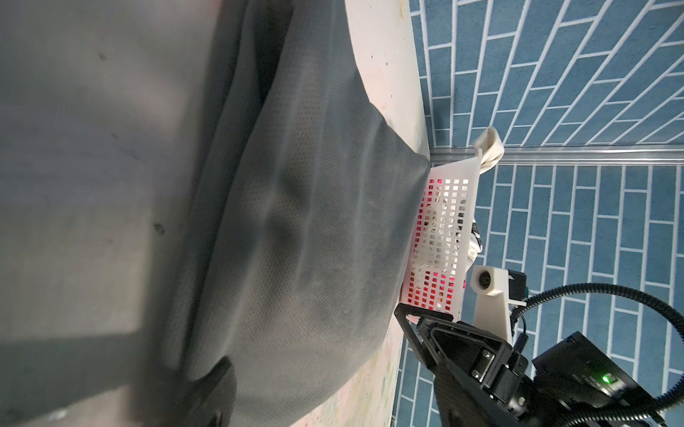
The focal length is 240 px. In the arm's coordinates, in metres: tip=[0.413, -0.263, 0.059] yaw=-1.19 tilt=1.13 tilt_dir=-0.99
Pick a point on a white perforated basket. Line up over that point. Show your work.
White perforated basket: pixel (433, 285)
Going straight down, the gripper lands at: (263, 344)
Offset right in the image ≈ 0.385 m
Offset up in the image ≈ -0.143 m, ignoring height (the point only appears above the landing spot because of the viewpoint)
Image right, in the arm's axes = (cos(yaw), sin(yaw)) = (cos(-1.19), sin(-1.19)) = (0.372, -0.928)
Image up, in the arm's axes = (-sin(yaw), cos(yaw)) = (0.928, 0.372)
Move = offset right × image right + offset up × image up = 0.385 × (0.372, -0.928) + (-0.143) × (0.928, 0.372) = (0.011, -0.410) m
Target = tip + move = (0.413, -0.263) + (0.011, -0.410) = (0.424, -0.673) m
Length of the move = √(0.011² + (-0.410)²) = 0.410 m
Lined up already (within 0.02 m)? 0.410 ≥ 0.02, so no
